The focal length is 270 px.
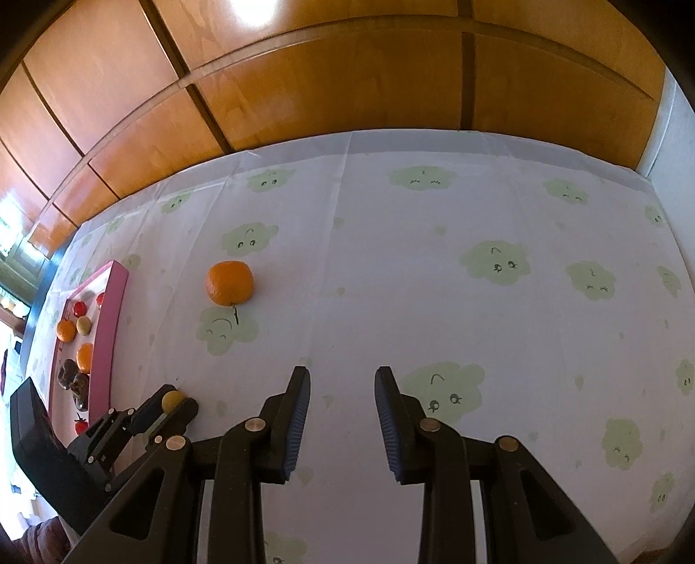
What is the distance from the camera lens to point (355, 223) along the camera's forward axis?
231 millimetres

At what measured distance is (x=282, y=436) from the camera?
7.3 centimetres

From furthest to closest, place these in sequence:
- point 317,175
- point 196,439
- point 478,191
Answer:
point 317,175 → point 478,191 → point 196,439

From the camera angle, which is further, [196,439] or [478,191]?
[478,191]

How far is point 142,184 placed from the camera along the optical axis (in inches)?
16.48

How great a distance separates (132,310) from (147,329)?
0.164ft

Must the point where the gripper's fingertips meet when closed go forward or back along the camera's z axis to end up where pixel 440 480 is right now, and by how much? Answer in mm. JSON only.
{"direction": "back", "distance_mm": 76}

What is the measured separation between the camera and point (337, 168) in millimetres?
272

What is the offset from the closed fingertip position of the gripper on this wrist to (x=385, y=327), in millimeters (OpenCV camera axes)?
(29, -20, 56)

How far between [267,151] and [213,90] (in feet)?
0.46

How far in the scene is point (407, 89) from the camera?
0.26 m

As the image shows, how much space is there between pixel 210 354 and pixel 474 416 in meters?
0.21

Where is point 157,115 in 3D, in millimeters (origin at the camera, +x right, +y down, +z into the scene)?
(-310, -316, 281)

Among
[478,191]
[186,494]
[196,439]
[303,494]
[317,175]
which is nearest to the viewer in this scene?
[186,494]

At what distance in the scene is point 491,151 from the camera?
0.25m

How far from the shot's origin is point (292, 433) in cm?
7.8

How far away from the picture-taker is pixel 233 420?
0.572 ft

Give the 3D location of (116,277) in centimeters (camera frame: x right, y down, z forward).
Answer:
(-29.2, -3.4, 25.3)

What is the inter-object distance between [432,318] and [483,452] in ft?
0.40

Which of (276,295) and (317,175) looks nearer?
(276,295)

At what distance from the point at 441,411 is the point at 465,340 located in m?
0.05

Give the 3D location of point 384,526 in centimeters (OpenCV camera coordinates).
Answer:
(2.6, 14.1, 12.3)

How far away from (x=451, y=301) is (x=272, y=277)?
0.15 m

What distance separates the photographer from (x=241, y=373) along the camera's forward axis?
0.625 ft

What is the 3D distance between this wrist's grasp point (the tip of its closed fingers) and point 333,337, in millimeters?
62

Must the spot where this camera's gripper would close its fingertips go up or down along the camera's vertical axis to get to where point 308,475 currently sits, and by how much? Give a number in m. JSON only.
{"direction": "down", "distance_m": 0.077}

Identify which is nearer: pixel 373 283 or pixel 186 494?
pixel 186 494
